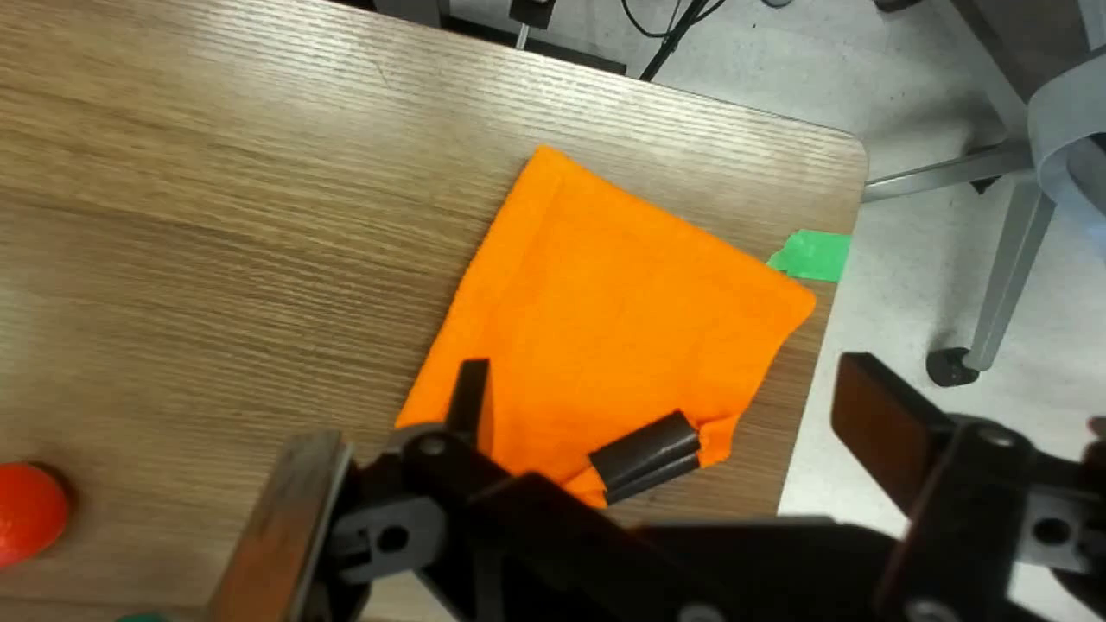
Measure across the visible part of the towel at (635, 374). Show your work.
Physical size ≈ 16.7 cm
Edges: (462, 280), (733, 428)
Size in the image = √((733 - 462)² + (428 - 280)²) = 309 px
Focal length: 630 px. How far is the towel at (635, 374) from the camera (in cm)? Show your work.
Distance = focal length × physical size / size in the image = 630 × 16.7 / 309 = 34.0 cm
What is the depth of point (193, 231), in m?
0.296
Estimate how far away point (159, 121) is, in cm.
28.7
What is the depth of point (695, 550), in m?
0.086
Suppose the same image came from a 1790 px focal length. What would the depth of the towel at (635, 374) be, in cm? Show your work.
Distance = focal length × physical size / size in the image = 1790 × 16.7 / 309 = 96.7 cm
